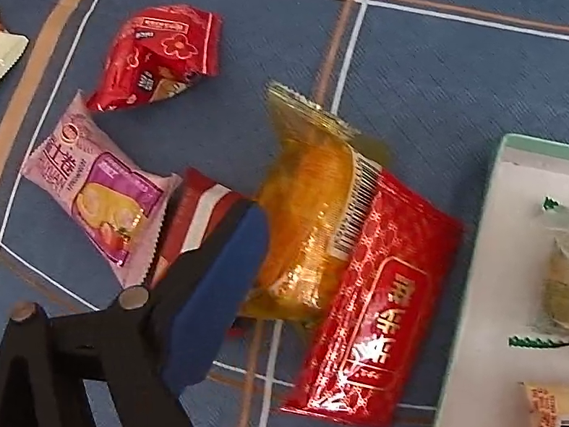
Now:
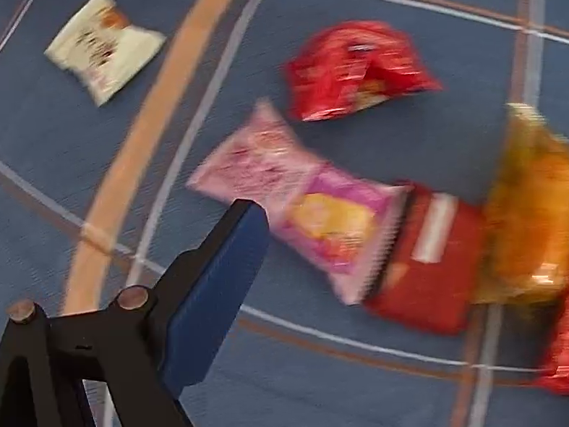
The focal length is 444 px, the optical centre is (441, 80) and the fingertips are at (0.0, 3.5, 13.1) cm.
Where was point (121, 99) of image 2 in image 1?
out of view
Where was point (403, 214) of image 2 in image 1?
[168, 207]
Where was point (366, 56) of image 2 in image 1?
[143, 44]
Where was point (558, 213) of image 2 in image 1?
[311, 213]
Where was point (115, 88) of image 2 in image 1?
out of view
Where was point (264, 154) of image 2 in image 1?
[64, 145]
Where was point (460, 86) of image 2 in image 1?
[267, 68]
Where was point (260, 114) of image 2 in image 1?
[71, 107]
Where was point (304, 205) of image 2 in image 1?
[84, 194]
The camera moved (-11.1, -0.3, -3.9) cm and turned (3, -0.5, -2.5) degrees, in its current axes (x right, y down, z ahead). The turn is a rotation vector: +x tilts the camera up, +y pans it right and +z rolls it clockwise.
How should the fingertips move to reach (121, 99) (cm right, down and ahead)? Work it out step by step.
Match in image 1: out of view, so can't triangulate
Depth by eye ≈ 23.9 cm
Right of the camera ≈ -21.3 cm
Down from the camera ≈ 1.3 cm
From the fingertips = (right, down, depth) - fingertips = (-21.3, 1.3, 23.9) - (0.0, 3.5, 13.1) = (-21.3, -2.2, 10.8) cm
Would closing now pinch that exact spot? no
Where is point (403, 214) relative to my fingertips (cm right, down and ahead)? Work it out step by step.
Match in image 1: (168, 207)
Lens distortion: too large to triangulate
Depth by eye ≈ 21.6 cm
Right of the camera ≈ -1.9 cm
Down from the camera ≈ 6.7 cm
From the fingertips = (right, down, depth) - fingertips = (-1.9, 6.7, 21.6) - (0.0, 3.5, 13.1) = (-1.9, 3.2, 8.5) cm
Would closing now pinch that exact spot? no
